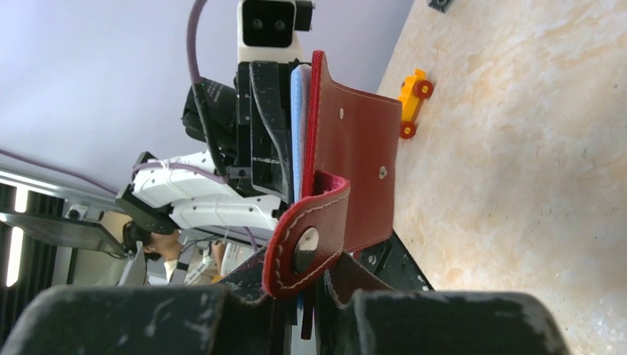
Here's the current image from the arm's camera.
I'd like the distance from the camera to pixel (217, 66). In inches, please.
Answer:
28 inches.
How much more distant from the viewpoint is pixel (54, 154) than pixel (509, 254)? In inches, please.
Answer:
19 inches.
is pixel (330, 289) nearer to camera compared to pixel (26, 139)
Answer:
Yes.
